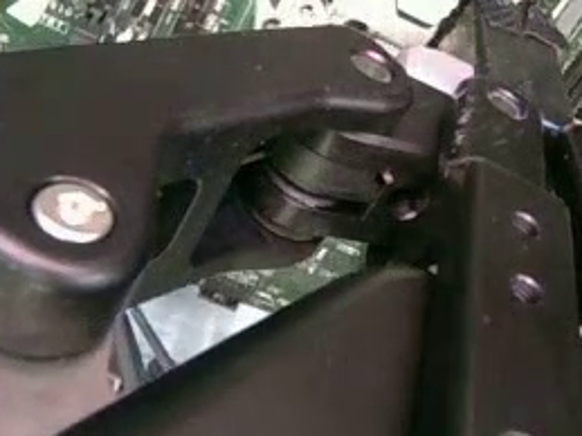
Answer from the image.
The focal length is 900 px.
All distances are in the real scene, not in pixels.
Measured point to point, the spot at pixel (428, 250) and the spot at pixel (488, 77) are 0.04 metres apart.
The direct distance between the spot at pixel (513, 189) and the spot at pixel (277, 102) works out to 0.03 metres.
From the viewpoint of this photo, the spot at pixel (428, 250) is 0.10 metres away.
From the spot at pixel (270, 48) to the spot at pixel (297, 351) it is 0.04 metres.
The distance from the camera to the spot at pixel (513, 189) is 0.10 metres.
